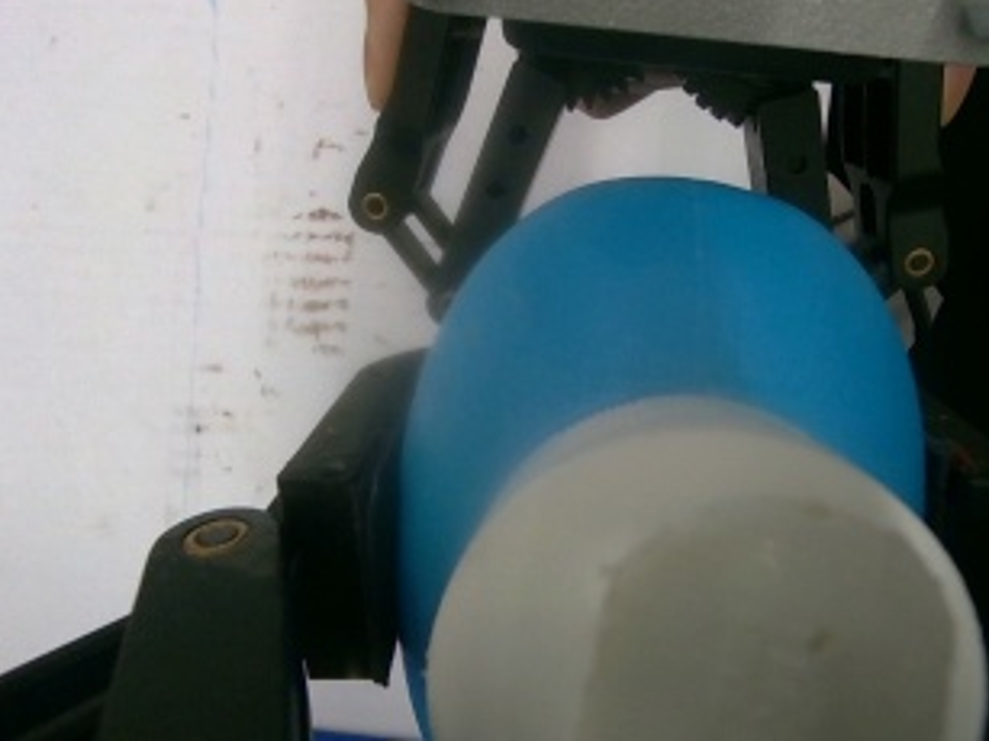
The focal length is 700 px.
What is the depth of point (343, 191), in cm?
34.4
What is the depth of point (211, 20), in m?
0.341
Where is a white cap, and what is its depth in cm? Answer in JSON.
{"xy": [703, 591], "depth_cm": 5.0}
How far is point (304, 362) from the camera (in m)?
0.349
